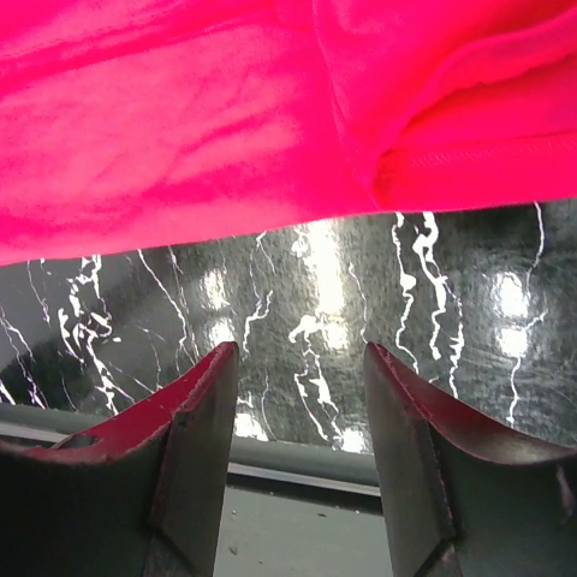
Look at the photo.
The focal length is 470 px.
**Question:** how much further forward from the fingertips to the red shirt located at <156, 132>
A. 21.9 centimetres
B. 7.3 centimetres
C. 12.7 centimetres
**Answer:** C

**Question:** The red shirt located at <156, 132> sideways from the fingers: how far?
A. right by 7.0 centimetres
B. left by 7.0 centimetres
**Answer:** B

